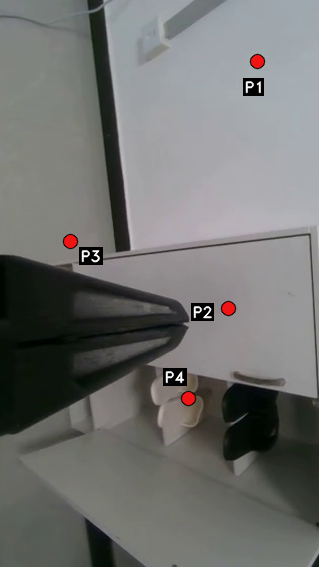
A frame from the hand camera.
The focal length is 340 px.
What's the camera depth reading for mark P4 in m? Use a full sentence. By my estimate, mark P4 is 0.871 m from the camera.
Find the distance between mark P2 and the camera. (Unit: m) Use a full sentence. The distance from the camera to mark P2 comes out to 0.570 m.
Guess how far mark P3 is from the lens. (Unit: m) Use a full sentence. From where the picture was taken, mark P3 is about 1.055 m away.
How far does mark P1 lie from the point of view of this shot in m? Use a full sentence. The camera sees mark P1 at a depth of 0.767 m.
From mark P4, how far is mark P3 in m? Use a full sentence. Taking depth into account, mark P4 and mark P3 are 0.585 m apart.
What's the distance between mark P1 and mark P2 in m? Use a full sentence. The distance from mark P1 to mark P2 is 0.581 m.
